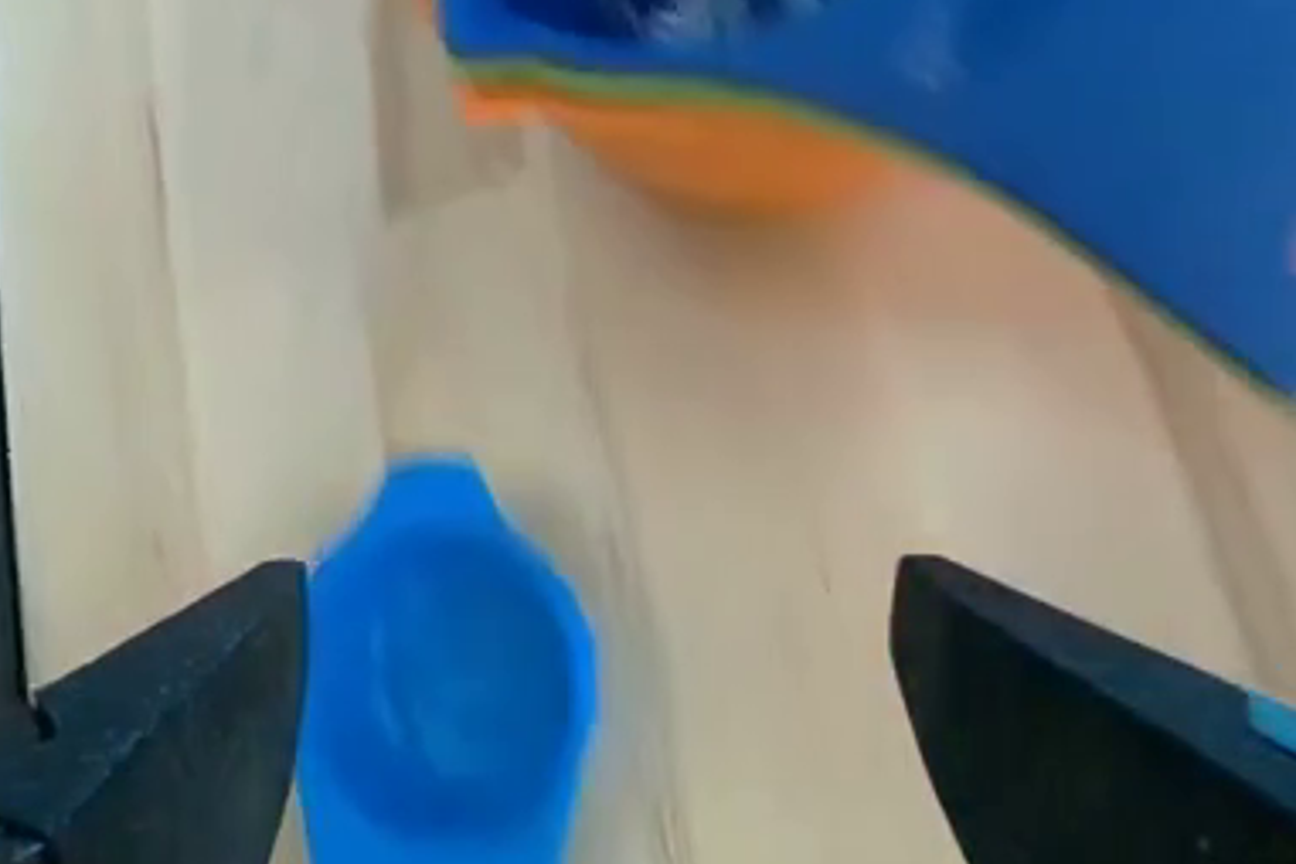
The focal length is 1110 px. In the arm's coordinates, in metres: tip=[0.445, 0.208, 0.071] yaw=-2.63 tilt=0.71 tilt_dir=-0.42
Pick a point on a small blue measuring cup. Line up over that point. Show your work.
Small blue measuring cup: at (433, 675)
Where the gripper would land: (786, 612)
Gap right in the picture ~ -0.055 m
Gap up in the picture ~ -0.010 m
Picture right, in the arm's axes = (cos(yaw), sin(yaw)) = (cos(-2.63), sin(-2.63)) = (-0.872, -0.490)
Picture up, in the arm's axes = (-sin(yaw), cos(yaw)) = (0.490, -0.872)
Move = gap right * picture right + gap up * picture up = -0.055 * (-0.872, -0.490) + (-0.010) * (0.490, -0.872) = (0.043, 0.036) m
Target = tip + move = (0.445, 0.208) + (0.043, 0.036) = (0.488, 0.244) m
Distance to move = sqrt(0.043**2 + 0.036**2) = 0.056 m
Lined up to begin with (within 0.02 m)? 0.056 >= 0.02, so no
